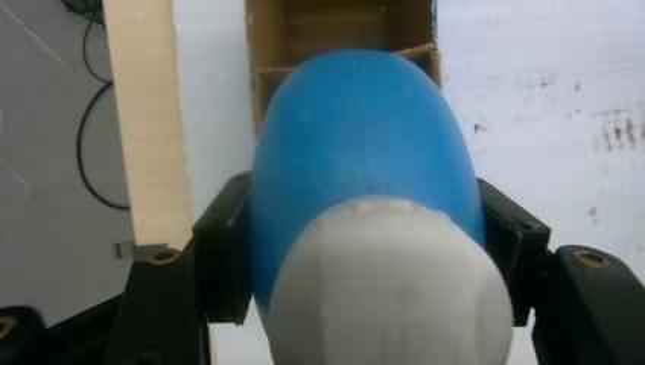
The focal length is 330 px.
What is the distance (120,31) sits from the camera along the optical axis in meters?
0.372

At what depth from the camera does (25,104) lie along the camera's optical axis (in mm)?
1093

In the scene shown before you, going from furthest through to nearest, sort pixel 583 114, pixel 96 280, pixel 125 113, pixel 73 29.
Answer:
pixel 96 280, pixel 73 29, pixel 125 113, pixel 583 114

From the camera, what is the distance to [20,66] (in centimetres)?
108.2

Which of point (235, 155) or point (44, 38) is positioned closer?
point (235, 155)

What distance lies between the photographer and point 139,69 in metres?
0.372

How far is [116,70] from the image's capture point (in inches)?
14.86

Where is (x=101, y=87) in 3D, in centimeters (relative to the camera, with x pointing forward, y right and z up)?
(107.2, -72.6, 31.2)

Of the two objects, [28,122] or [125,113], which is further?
[28,122]

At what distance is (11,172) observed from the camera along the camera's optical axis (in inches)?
44.08

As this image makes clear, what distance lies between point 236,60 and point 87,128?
1.013 m

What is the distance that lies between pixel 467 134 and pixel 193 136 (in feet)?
0.946

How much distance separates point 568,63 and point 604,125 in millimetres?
71

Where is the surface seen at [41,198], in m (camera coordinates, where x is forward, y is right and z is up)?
(1.124, -0.965, -0.054)

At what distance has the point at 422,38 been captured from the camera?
192 millimetres

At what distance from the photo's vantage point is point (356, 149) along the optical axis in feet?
0.260

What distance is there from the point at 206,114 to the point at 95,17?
3.340 ft

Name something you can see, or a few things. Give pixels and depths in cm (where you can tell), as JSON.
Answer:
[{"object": "bottle", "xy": [358, 160], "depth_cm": 7.8}, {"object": "white cap", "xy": [388, 292]}]
